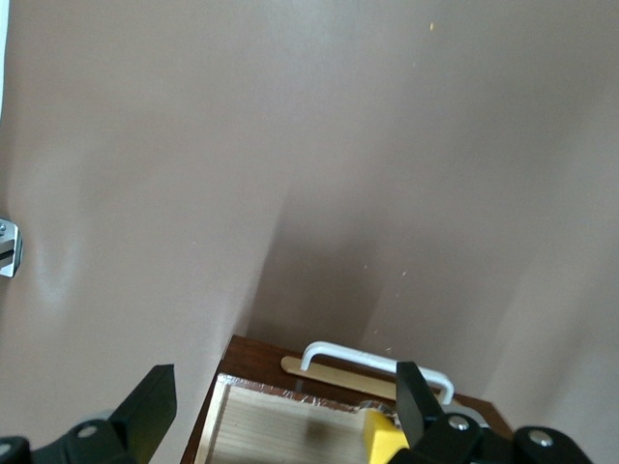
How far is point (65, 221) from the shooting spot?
498 mm

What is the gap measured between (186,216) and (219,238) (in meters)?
0.052

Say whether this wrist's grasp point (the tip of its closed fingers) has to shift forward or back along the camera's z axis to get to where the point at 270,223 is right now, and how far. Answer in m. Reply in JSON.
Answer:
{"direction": "forward", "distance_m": 0.340}

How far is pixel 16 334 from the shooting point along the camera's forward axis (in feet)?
1.767

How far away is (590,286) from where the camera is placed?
53.1cm

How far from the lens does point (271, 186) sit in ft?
1.610

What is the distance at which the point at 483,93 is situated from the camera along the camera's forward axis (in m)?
0.463

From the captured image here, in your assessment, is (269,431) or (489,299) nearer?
(269,431)

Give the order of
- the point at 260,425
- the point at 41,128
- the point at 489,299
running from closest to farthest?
the point at 260,425 < the point at 41,128 < the point at 489,299

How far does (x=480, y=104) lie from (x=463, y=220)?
0.150 metres

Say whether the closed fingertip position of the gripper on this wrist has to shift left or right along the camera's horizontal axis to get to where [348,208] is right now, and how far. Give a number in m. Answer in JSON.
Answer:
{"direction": "right", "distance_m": 0.060}

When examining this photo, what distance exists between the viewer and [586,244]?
51.4 centimetres

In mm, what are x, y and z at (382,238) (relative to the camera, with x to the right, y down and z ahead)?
(96, 6, 510)

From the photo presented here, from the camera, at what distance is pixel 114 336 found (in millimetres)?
541

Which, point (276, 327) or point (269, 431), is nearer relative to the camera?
point (269, 431)

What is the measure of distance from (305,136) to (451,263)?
10.42 inches

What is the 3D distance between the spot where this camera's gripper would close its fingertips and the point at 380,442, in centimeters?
28.5

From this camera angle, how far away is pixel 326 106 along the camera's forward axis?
1.527 ft

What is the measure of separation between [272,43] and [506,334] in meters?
0.516

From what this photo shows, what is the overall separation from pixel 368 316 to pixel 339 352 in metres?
0.160

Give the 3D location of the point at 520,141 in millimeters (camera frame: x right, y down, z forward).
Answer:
(269, -118, 478)

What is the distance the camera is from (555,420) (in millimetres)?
587

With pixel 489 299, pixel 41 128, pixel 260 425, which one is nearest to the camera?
pixel 260 425

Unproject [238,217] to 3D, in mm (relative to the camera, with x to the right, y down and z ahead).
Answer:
(-98, -22, 501)

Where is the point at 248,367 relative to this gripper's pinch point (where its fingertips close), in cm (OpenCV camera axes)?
(-5.3, 7.4, 20.7)

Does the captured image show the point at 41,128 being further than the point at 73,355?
No

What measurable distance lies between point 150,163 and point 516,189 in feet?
1.583
